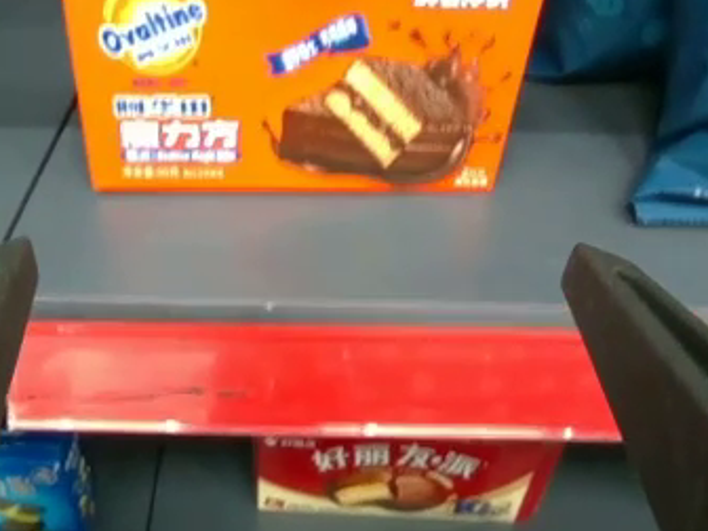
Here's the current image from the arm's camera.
| range to the spot at pixel 72,108 | 36.3 centimetres |
| the orange box near 302,51 camera depth | 27.8 centimetres |
| the spot at pixel 612,100 depth from viewpoint | 40.7 centimetres |
| the spot at pixel 624,333 depth (from camera) | 11.1 centimetres |
